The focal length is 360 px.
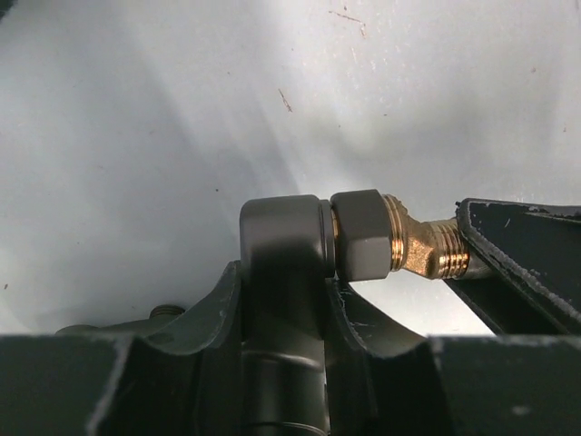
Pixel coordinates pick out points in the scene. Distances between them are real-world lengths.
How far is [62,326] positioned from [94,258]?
0.147 feet

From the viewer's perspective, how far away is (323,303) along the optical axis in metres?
0.112

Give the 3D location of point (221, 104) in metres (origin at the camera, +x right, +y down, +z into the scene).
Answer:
(-0.029, -0.046, 0.142)

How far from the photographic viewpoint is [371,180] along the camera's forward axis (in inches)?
6.73

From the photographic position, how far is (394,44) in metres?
0.144

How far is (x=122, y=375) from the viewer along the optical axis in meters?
0.035

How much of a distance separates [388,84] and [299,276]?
9.4 centimetres

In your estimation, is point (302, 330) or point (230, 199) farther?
point (230, 199)

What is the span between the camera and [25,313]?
0.167 m

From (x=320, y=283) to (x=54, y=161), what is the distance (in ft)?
0.376

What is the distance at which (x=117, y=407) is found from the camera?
1.36 inches

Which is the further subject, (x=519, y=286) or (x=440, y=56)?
(x=440, y=56)

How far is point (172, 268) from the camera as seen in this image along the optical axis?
17.2cm

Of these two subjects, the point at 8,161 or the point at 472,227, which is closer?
the point at 472,227

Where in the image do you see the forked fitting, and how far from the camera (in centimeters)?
(282, 232), 10.9 centimeters

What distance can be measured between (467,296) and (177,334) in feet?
0.321

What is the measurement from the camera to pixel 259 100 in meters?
0.144

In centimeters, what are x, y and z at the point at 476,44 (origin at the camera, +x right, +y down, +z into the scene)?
(7.8, -7.5, 15.0)
